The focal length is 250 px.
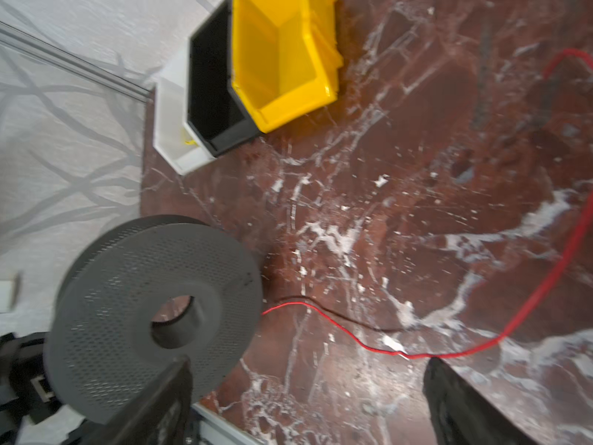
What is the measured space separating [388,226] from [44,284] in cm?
79.7

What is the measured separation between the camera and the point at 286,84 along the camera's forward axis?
37.1 cm

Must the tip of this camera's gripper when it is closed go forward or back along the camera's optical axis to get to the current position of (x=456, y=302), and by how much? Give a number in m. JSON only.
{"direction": "forward", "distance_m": 0.119}

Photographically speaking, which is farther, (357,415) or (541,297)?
(357,415)

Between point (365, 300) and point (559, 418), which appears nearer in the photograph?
point (559, 418)

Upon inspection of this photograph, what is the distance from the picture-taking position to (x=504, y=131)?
202 mm

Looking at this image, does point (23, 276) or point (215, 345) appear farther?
point (23, 276)

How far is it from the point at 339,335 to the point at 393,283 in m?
0.086

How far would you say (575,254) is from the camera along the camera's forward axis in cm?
17.0

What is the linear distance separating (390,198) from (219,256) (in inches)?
7.66

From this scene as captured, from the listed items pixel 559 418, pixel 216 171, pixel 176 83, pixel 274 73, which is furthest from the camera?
pixel 176 83

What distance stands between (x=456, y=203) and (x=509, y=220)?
0.131ft

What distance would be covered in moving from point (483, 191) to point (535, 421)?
16.4 centimetres

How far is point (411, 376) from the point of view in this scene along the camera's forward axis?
0.231 meters

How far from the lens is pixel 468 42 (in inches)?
8.88

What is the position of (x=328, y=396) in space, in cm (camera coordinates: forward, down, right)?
(28.6, 18.8, 3.7)

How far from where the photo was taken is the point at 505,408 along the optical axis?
0.612 feet

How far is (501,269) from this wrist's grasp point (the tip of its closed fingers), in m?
0.193

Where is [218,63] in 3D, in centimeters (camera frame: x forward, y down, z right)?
(45.1, -26.4, -13.8)

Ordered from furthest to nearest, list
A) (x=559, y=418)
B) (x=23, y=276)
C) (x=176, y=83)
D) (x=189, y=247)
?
(x=23, y=276) → (x=176, y=83) → (x=189, y=247) → (x=559, y=418)

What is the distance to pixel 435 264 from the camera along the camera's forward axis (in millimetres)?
227

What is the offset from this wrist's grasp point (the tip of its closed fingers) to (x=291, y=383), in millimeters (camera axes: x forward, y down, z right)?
(228, 144, -9)

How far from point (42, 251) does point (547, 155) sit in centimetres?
92.0

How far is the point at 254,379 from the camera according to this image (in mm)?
366

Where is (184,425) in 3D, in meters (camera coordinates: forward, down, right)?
(0.088, 0.066, -0.039)

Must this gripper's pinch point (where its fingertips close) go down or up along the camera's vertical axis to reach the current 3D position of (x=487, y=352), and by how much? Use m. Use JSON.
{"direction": "down", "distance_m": 0.048}

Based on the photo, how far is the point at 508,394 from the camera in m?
0.186
